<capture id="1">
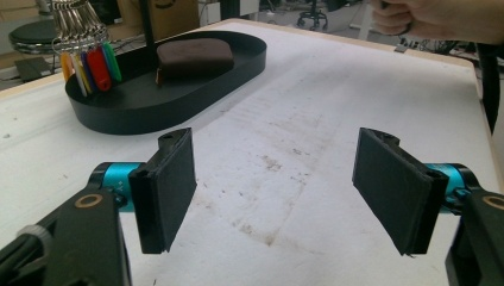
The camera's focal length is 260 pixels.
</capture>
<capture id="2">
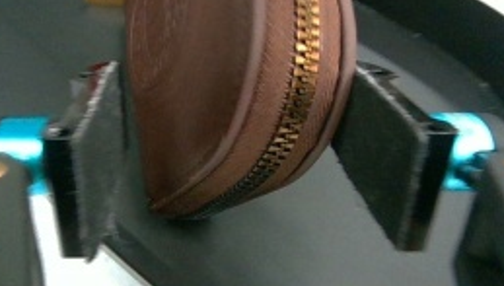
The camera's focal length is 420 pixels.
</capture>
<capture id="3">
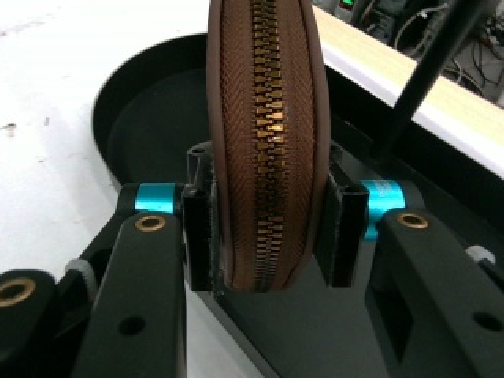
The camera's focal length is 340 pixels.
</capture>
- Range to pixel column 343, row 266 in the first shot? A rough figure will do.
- 16 cm
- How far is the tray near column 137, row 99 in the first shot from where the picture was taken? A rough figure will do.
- 31 cm
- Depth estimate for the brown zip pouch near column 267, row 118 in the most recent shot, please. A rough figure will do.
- 9 cm
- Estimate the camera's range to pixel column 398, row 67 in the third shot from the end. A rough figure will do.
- 43 cm
